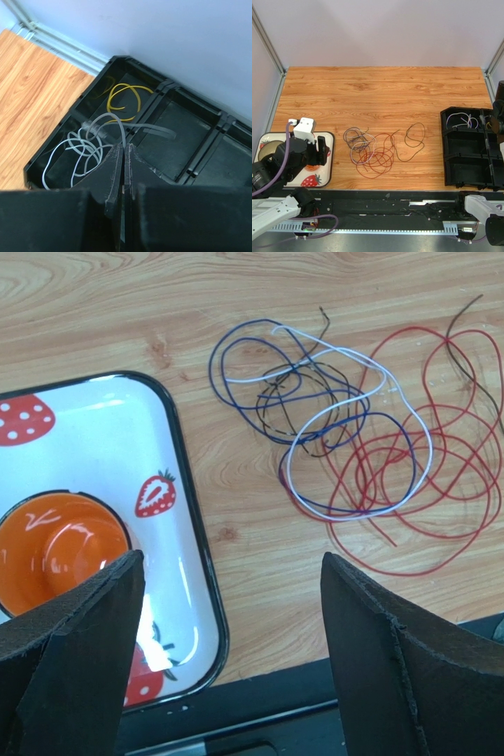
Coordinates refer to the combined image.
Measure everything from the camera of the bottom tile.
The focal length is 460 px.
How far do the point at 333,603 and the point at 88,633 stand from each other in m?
0.069

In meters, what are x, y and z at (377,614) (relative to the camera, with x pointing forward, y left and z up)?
(0.094, -0.026, -0.023)

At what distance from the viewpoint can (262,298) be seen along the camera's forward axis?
416 mm

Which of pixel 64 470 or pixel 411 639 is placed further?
pixel 64 470

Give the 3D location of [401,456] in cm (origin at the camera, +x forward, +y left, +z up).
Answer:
(40.1, -12.9, 4.1)

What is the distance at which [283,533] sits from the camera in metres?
0.382

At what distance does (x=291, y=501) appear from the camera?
0.387 metres

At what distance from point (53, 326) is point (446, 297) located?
14.34 inches

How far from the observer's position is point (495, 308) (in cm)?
44.1

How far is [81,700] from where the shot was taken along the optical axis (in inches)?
3.42

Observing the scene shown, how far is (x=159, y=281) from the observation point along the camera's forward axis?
1.337 ft

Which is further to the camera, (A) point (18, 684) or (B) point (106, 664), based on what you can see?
(B) point (106, 664)

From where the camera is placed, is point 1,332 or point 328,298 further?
point 328,298

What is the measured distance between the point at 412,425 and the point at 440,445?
0.030 metres

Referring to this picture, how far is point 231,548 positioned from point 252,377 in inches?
5.95

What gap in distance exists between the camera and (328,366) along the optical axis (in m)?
0.393

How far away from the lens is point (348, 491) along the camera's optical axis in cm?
39.0
